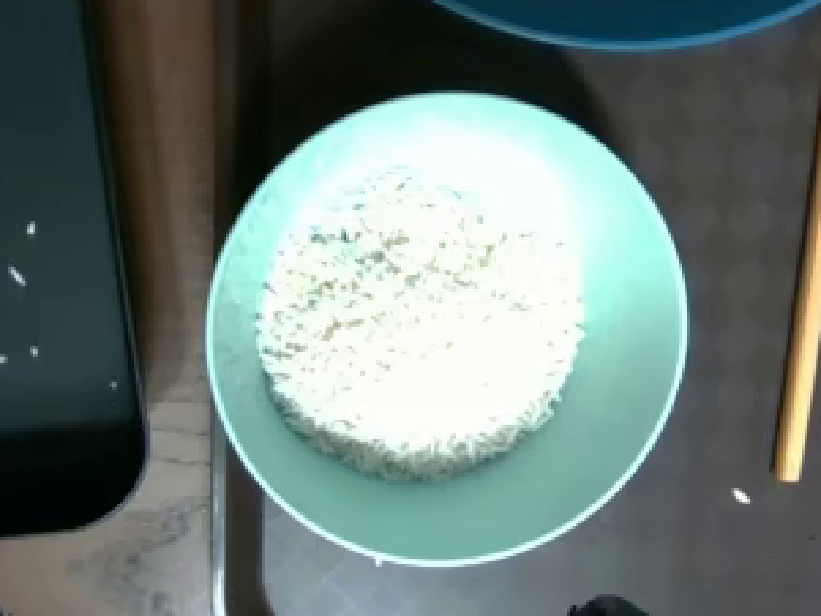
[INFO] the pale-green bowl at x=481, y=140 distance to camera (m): 0.234
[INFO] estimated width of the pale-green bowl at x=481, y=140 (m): 0.119
